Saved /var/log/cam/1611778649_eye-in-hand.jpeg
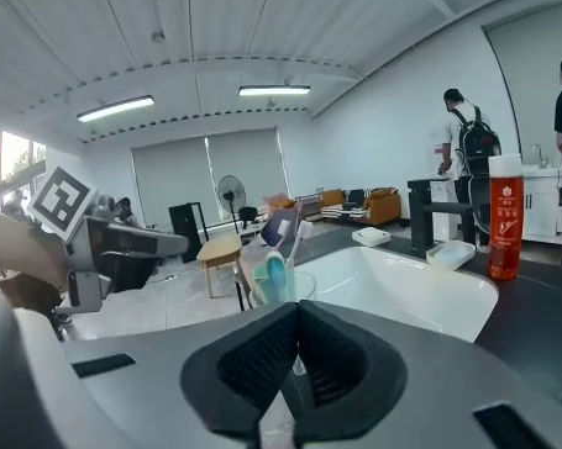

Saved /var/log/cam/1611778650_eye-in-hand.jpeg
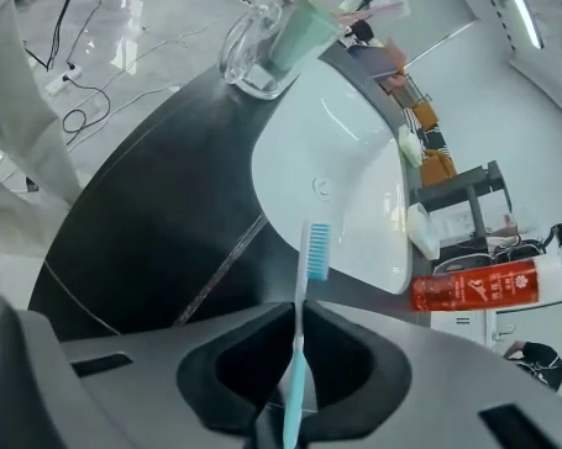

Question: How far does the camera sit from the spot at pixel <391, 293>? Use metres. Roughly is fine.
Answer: Approximately 0.2m.

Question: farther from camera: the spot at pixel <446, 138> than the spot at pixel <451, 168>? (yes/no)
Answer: yes

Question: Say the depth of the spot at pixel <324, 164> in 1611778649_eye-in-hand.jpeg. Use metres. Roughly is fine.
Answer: Roughly 4.5m.

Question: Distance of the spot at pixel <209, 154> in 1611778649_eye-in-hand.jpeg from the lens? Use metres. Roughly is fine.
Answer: Its depth is about 4.0m.

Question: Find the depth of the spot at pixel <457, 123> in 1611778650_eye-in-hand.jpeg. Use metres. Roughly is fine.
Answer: Maybe 2.2m.

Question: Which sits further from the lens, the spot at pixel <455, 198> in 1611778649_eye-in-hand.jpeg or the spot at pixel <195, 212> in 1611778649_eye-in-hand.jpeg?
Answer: Farther: the spot at pixel <195, 212> in 1611778649_eye-in-hand.jpeg

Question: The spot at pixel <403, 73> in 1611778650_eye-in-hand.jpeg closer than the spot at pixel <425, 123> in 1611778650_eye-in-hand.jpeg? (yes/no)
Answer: yes

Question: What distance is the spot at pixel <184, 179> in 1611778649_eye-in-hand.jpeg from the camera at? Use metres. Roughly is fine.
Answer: Approximately 3.9m.

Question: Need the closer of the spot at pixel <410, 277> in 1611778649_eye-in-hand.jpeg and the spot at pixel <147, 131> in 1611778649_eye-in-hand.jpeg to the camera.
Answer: I'd say the spot at pixel <410, 277> in 1611778649_eye-in-hand.jpeg.

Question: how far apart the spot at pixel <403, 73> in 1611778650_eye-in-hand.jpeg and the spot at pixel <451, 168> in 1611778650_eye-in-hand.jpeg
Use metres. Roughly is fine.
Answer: Around 2.0m, point to point.

